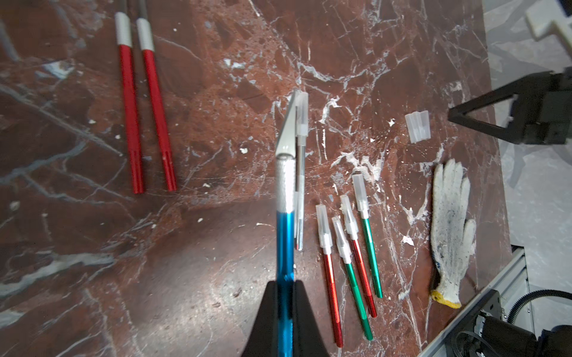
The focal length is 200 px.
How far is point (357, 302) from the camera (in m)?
0.22
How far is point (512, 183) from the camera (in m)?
0.51
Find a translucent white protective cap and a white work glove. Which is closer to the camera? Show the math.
Translucent white protective cap: pixel (324, 233), depth ≈ 20.2 cm
White work glove: pixel (451, 232), depth ≈ 33.4 cm
Compare the depths: 20.2 < 33.4
Closer to the camera: translucent white protective cap
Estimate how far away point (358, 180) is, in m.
0.23
